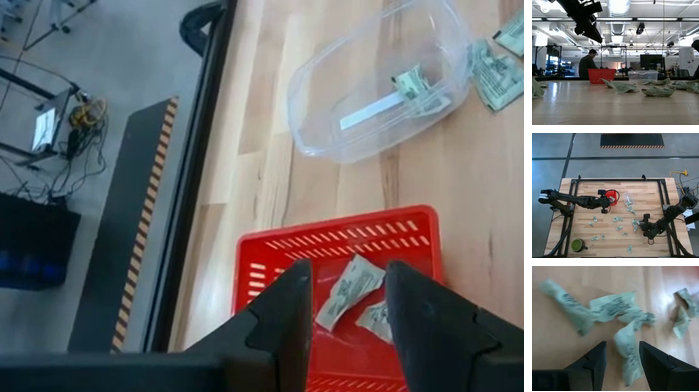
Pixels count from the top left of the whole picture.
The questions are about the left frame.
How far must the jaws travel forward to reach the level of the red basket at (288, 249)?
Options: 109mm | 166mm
166mm
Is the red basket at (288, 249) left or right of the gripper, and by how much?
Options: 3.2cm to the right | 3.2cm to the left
3.2cm to the left
